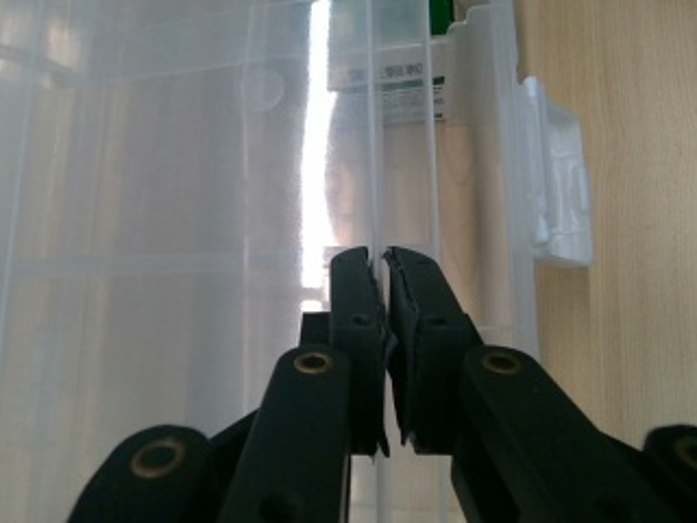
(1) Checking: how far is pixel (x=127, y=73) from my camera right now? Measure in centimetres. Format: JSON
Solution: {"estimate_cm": 27.9}
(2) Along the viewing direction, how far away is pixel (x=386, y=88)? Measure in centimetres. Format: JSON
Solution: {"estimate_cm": 25.0}
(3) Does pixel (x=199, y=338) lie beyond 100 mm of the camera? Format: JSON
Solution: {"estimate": true}
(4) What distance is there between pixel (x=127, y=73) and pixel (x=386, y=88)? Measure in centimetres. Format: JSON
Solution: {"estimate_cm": 15.8}
